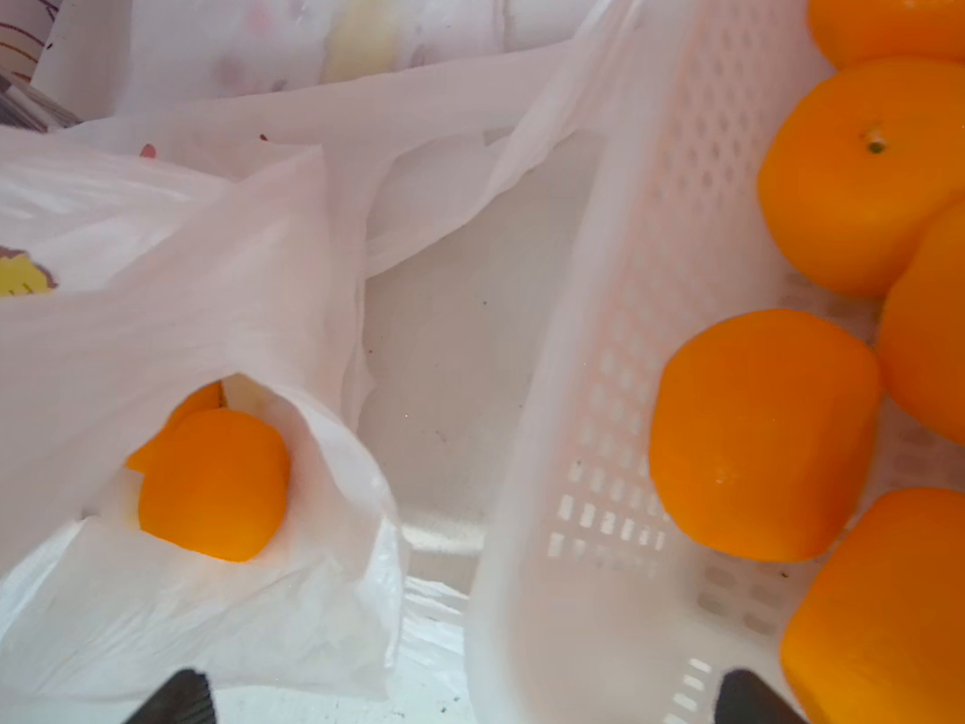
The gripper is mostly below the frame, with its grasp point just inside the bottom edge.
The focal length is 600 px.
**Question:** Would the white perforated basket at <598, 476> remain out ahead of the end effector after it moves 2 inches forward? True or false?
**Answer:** true

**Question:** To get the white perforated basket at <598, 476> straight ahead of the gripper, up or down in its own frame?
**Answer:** down

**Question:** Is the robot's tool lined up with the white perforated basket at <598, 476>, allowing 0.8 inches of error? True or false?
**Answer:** false

